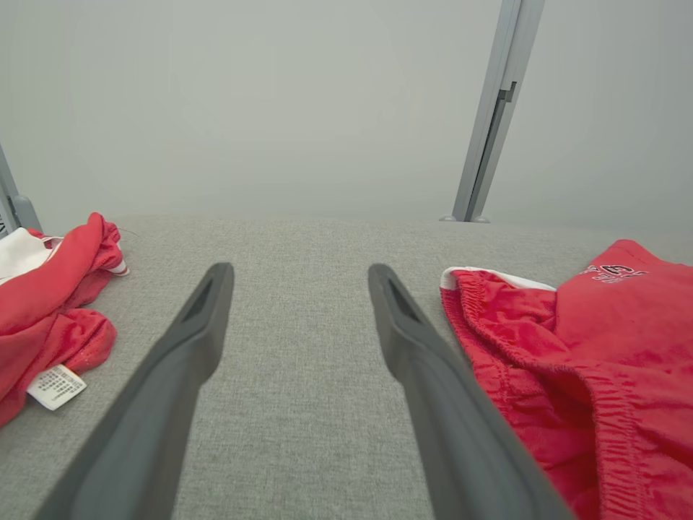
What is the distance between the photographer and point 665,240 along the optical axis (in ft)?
1.471

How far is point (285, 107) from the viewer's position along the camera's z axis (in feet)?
2.108

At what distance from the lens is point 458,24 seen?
0.581 m

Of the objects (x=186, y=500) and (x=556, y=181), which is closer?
(x=186, y=500)

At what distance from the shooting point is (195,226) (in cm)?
40.4

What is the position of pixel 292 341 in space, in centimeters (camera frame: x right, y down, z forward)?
(-3.8, 5.8, 25.0)

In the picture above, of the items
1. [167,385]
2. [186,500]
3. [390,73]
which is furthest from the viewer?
[390,73]

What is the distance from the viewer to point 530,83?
0.635 m

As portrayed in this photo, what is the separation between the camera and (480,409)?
0.219 feet

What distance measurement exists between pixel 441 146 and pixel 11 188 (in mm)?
948

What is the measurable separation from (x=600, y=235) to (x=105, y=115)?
0.837 m

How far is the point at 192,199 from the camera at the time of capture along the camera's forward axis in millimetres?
737

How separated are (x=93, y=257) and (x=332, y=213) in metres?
0.522

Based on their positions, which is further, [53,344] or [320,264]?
[320,264]

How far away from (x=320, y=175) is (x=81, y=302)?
0.520 metres

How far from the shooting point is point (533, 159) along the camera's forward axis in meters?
0.708

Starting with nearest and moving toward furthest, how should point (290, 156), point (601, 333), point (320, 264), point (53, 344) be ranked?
point (53, 344) → point (601, 333) → point (320, 264) → point (290, 156)

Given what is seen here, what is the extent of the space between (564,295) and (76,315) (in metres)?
0.350

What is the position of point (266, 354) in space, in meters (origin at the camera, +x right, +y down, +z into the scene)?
(-0.054, 0.064, 0.238)

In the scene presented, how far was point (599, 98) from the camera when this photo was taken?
0.649m

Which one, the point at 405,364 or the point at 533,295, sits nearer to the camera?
the point at 405,364

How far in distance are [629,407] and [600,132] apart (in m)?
0.690

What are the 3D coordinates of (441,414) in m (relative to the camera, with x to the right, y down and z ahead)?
(0.017, 0.028, 0.067)
